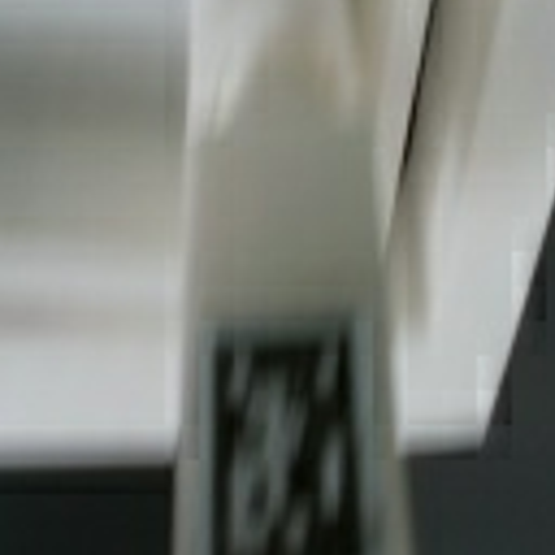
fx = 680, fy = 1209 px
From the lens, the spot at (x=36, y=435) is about 0.16m away.
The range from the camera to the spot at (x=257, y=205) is 0.10m.
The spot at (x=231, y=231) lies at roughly 0.10m from the camera.
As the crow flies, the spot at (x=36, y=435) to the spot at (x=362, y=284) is 0.09m.
